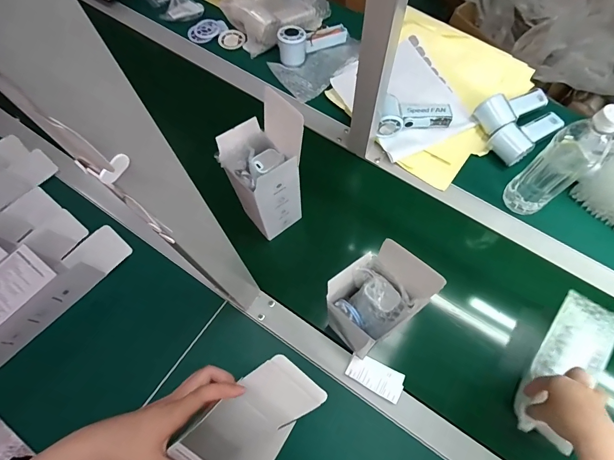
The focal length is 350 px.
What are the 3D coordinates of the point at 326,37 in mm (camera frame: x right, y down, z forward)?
(41, -394, 711)

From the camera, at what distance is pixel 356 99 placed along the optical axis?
54.0cm

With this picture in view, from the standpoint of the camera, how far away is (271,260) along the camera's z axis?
75.6cm

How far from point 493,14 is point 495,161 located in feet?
3.68

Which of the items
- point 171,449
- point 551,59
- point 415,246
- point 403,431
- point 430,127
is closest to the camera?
point 171,449

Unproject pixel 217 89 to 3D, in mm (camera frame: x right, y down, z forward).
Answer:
(-134, -212, 534)

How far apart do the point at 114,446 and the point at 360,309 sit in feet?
0.89

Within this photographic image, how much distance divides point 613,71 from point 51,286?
155.8 cm

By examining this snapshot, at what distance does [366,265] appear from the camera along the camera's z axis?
0.39 meters

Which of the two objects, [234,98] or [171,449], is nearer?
[171,449]

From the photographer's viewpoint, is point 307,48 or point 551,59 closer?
point 307,48

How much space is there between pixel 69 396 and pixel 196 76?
49.8 centimetres

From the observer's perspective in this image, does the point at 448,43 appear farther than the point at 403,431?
Yes

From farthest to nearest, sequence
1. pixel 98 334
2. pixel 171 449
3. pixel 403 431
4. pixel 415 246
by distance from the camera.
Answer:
pixel 415 246 → pixel 98 334 → pixel 403 431 → pixel 171 449

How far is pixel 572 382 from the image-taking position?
373 mm

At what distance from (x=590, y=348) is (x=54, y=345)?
769 mm

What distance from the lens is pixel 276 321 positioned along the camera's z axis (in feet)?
1.78

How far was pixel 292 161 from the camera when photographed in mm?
443

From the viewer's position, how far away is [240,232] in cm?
69.0

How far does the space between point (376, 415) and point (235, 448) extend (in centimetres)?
20.3

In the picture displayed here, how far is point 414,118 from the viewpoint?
0.63 metres

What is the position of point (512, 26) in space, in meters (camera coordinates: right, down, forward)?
(0.829, -0.820, 1.369)

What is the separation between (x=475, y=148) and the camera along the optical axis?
0.64 m
